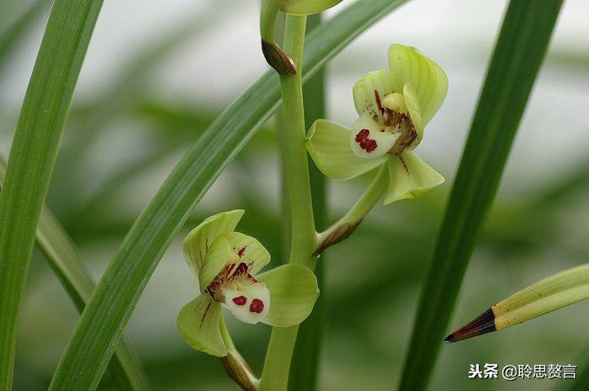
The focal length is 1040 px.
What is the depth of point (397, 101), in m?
0.249
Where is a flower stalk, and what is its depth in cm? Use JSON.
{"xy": [354, 213], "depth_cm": 25.2}
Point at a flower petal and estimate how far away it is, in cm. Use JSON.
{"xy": [336, 151], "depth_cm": 25.3}
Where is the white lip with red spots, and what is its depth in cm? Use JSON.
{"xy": [241, 293], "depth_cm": 24.0}
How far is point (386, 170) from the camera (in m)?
0.255
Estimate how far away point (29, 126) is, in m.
0.234
